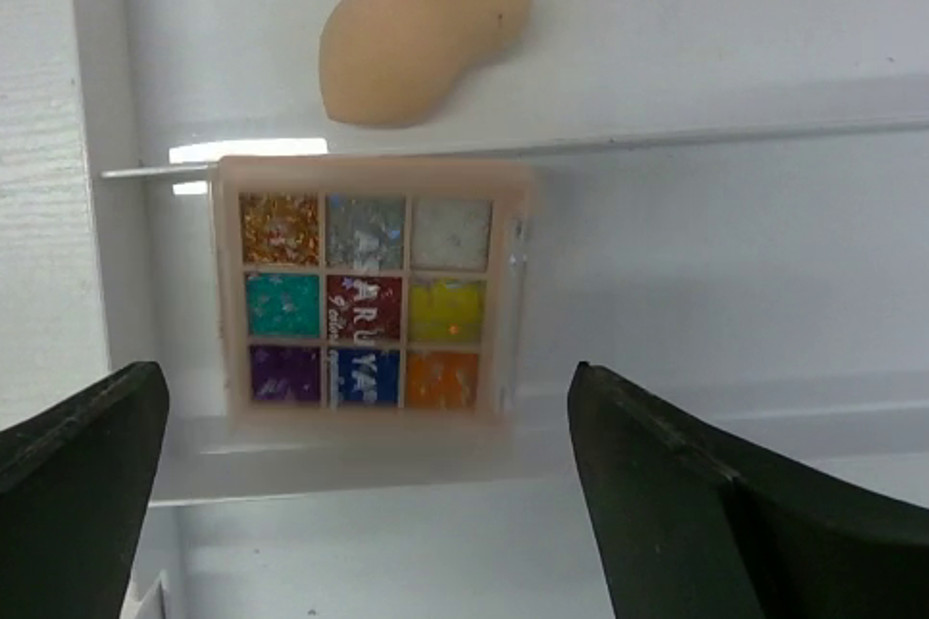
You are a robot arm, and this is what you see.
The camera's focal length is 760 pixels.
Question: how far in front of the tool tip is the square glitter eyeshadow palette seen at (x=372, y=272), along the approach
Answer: 4.0cm

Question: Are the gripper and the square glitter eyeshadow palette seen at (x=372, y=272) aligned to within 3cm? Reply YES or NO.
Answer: YES

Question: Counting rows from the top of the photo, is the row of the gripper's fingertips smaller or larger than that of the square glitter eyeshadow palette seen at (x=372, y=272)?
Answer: larger

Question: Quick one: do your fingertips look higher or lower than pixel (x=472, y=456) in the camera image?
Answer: higher

